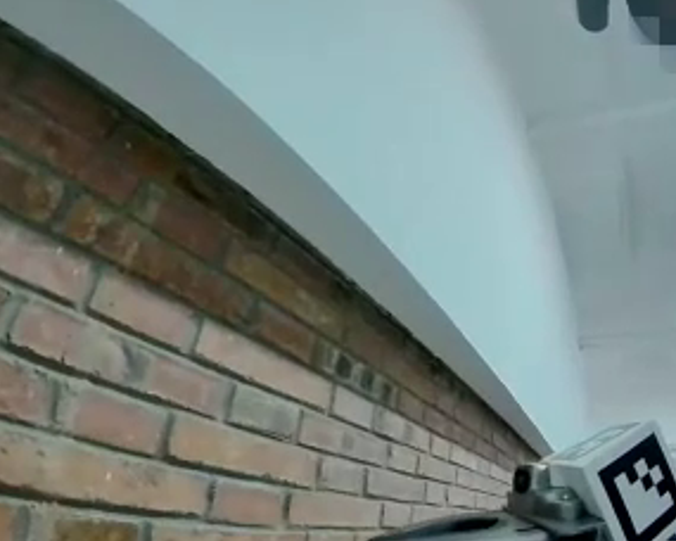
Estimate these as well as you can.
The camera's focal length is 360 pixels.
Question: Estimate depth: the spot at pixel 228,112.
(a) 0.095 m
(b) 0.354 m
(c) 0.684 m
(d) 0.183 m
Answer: b

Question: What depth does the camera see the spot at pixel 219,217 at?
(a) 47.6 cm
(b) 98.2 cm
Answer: a

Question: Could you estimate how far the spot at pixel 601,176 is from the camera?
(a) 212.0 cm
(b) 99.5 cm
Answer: a

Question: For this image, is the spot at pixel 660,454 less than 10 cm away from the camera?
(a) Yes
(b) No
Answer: b

